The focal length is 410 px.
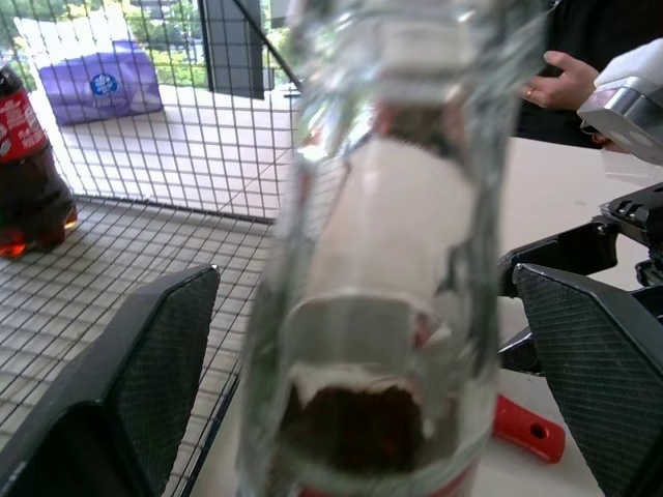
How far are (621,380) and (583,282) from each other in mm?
22

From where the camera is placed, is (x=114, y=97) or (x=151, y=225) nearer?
(x=151, y=225)

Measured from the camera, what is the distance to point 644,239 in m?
0.182

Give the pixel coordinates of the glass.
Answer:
(384, 311)

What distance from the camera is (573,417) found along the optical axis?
75 millimetres

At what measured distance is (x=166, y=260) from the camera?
286mm

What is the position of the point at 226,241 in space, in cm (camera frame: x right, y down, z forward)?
(-7.6, -0.6, 29.9)

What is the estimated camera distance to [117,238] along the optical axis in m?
0.306

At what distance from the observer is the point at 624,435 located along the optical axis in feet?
0.207

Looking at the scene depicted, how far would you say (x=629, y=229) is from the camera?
0.631 ft

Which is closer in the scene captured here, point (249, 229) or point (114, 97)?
point (249, 229)

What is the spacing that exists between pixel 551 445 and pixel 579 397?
0.396ft

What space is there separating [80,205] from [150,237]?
0.291 ft

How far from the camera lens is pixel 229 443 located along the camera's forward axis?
176 mm

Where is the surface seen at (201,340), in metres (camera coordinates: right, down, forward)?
(-0.027, 0.019, 0.086)

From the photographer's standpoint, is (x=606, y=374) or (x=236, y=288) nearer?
(x=606, y=374)

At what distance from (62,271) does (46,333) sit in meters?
0.058

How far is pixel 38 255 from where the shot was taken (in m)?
0.291
